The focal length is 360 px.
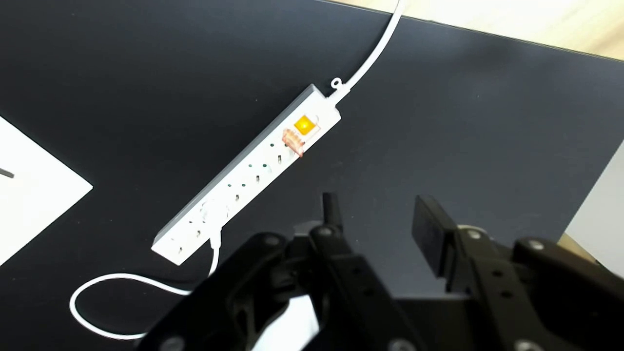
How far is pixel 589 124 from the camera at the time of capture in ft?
1.741

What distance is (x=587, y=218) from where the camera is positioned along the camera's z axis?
1341 mm

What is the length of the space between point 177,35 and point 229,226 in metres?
0.276

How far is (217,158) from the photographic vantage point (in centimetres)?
49.3

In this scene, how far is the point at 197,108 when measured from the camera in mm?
456

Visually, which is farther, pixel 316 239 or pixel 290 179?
pixel 290 179

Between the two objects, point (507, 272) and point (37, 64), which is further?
point (37, 64)

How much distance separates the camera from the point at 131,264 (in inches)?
22.28

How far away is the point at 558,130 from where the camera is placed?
1.740ft

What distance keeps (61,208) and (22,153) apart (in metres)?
0.090

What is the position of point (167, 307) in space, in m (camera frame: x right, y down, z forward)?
(-0.254, 0.227, 0.622)

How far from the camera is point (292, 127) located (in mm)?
447

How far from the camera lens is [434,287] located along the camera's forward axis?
664 mm

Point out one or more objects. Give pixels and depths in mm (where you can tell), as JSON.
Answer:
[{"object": "orange-red scrap", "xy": [292, 142], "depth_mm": 442}, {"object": "white plug", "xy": [213, 214], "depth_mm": 479}, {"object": "white cord", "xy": [375, 51]}, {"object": "extension cable", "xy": [245, 180]}, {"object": "orange switch", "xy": [304, 125], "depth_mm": 446}]

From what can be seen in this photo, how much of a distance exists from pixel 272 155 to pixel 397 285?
0.354 metres

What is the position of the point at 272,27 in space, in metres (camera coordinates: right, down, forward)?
(-0.049, -0.175, 0.418)

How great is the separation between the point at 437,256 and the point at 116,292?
0.611m
